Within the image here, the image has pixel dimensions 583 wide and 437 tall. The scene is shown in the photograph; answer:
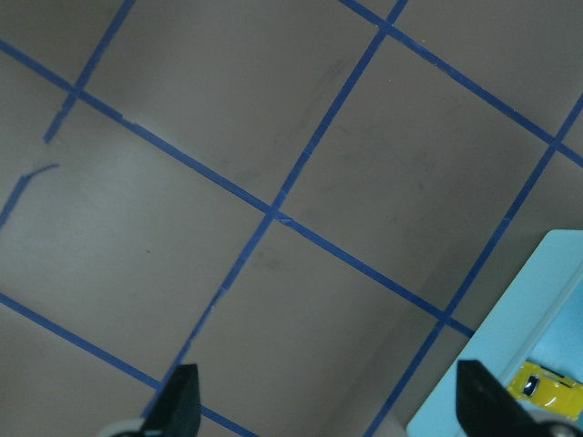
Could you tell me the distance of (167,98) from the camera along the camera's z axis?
18.01 inches

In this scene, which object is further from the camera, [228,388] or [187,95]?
[228,388]

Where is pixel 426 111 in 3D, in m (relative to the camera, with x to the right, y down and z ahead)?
(0.149, -0.120, 0.473)

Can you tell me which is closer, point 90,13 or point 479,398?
point 479,398

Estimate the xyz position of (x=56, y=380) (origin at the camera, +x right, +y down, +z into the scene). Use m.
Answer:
(-0.270, 0.184, 0.480)

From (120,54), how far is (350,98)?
9.88 inches

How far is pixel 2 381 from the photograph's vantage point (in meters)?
0.477

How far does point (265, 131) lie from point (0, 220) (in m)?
0.306

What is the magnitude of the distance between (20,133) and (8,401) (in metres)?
0.304

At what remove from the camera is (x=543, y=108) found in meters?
0.479

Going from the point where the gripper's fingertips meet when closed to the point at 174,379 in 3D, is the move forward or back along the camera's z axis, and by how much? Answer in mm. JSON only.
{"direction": "back", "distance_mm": 27}

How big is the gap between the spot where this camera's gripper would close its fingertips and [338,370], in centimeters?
35.9

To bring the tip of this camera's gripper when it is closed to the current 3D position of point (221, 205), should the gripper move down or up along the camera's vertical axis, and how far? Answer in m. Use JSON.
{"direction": "up", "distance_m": 0.072}

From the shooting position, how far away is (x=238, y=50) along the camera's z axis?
45.6 centimetres

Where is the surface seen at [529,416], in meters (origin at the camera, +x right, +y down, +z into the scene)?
(0.063, 0.052, 0.111)

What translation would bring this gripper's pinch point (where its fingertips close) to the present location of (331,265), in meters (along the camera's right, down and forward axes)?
(0.031, -0.004, 0.324)

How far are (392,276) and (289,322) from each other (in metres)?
0.130

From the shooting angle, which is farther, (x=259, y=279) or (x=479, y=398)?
(x=259, y=279)

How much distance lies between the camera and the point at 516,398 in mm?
477

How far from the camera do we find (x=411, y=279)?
490mm

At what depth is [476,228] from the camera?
48.8cm

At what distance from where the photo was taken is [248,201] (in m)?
0.472

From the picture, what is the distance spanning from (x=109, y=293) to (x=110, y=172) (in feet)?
0.443

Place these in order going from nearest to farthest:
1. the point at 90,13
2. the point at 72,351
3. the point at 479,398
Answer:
the point at 479,398 → the point at 90,13 → the point at 72,351

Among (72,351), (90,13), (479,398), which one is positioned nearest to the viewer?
(479,398)

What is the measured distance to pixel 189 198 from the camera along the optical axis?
468mm

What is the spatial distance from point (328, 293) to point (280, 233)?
0.089 m
